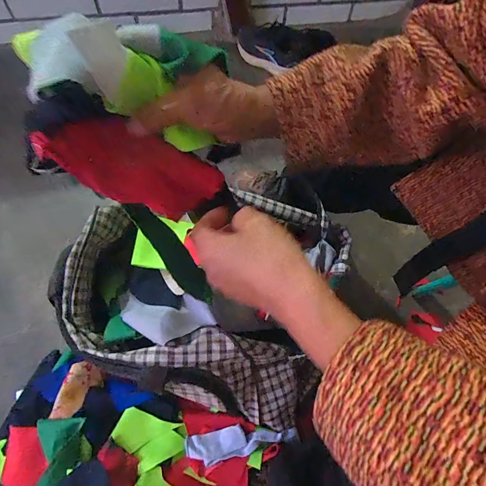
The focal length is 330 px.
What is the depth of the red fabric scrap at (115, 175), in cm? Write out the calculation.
Edge pixels: (31, 132), (193, 209)
True span ≈ 15.2 cm
Span in the image = √((193 - 31)² + (209 - 132)²) = 179 px
Distance from the camera = focal length × true span / span in the image = 330 × 15.2 / 179 = 28.0 cm
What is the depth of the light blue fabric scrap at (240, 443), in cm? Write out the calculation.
Edge pixels: (186, 455), (294, 429)
True span ≈ 17.9 cm
Span in the image = √((294 - 186)² + (455 - 429)²) = 111 px
Distance from the camera = focal length × true span / span in the image = 330 × 17.9 / 111 = 53.2 cm
